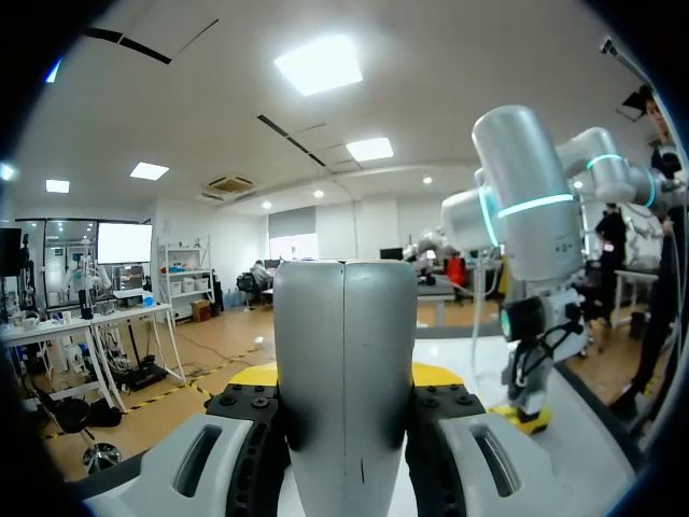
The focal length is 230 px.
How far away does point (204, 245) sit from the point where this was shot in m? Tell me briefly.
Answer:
I'd say 4.40 metres.
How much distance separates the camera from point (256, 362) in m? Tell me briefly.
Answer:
Roughly 2.12 metres.
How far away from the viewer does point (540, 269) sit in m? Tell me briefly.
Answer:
That's 0.16 metres.
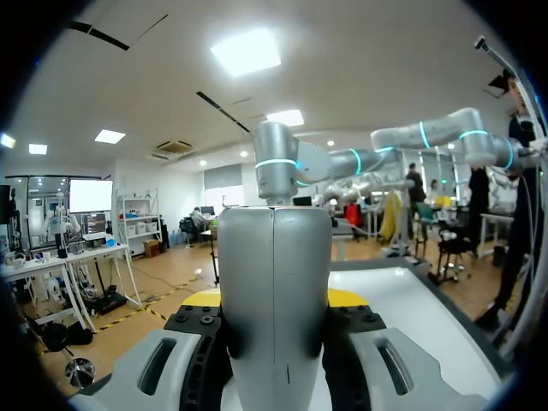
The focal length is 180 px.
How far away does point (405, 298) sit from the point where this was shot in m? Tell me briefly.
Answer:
I'd say 0.36 metres.
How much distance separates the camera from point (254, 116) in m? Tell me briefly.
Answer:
Roughly 2.89 metres.
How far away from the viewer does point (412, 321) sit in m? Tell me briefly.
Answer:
That's 0.26 metres.
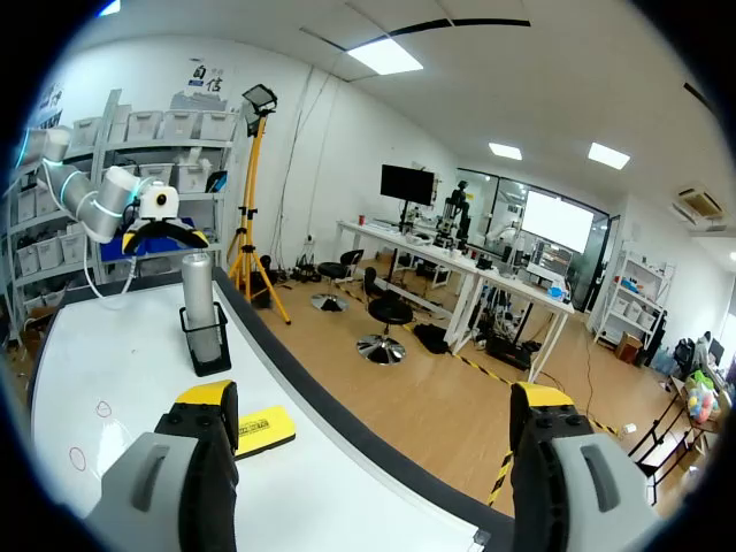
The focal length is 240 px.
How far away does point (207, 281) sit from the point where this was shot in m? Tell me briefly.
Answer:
I'd say 0.29 metres.
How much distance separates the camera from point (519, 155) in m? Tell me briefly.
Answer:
Roughly 3.61 metres.
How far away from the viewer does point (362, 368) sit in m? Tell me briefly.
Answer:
That's 1.57 metres.
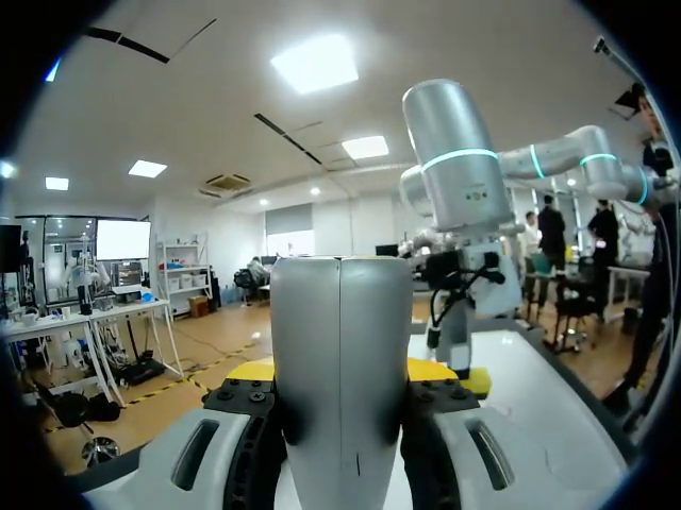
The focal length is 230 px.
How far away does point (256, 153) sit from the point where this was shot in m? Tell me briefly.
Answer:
I'd say 2.87 metres.
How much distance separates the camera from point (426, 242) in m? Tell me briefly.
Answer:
Roughly 1.59 metres.
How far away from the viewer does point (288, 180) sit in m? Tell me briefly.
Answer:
That's 4.17 metres.
